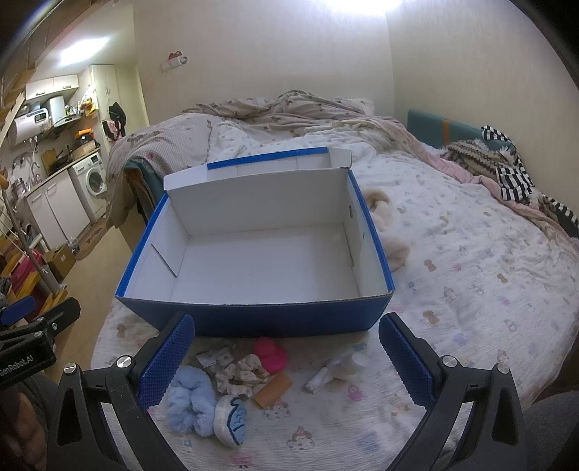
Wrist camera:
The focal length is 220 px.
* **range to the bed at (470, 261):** 0.341 m.
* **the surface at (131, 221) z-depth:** 0.869 m.
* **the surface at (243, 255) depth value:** 0.401 m.
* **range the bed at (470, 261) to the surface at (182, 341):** 0.492 m.
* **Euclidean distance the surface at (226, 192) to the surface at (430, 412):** 0.392 m.
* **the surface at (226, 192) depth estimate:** 0.372 m.
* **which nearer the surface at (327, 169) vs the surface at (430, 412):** The surface at (430, 412).
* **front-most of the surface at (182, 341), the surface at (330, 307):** The surface at (182, 341).
